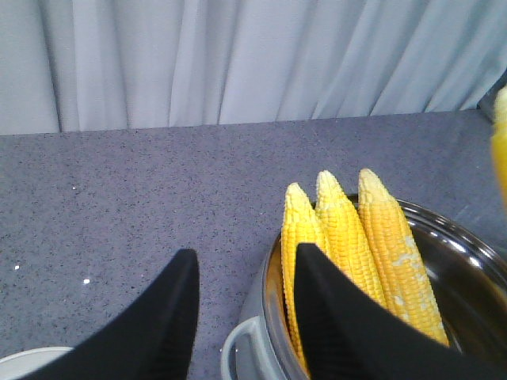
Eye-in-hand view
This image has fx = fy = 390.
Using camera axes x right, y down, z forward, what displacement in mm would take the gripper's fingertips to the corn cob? (139, 77, 212)
